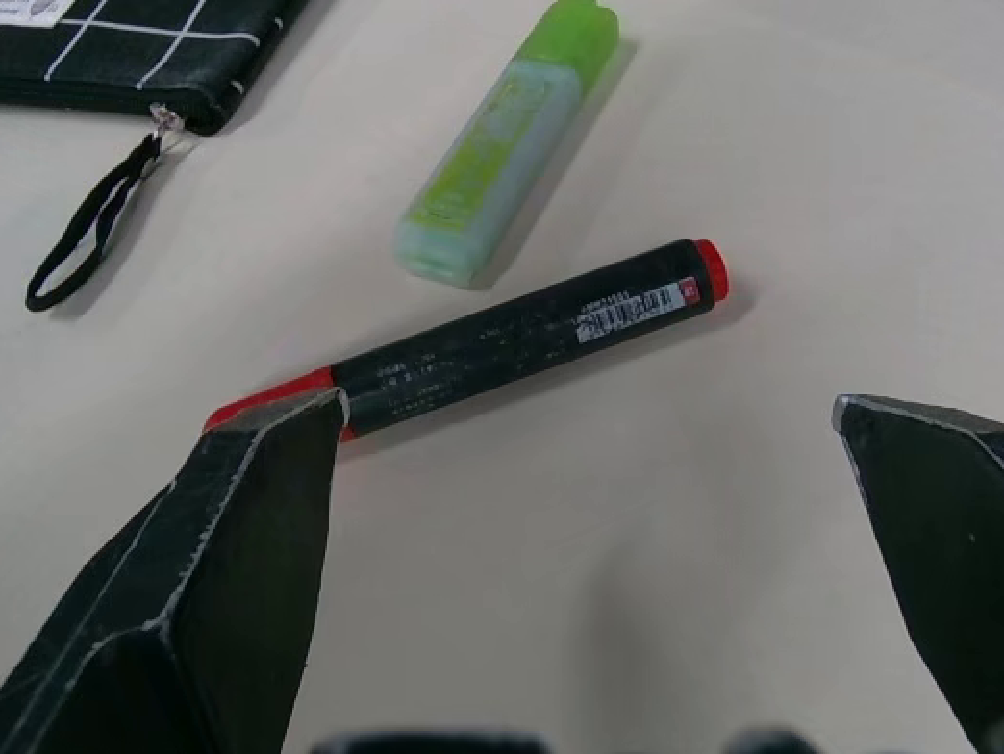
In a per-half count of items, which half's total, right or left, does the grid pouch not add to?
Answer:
Right
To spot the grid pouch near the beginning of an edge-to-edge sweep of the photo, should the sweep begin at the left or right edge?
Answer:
Left
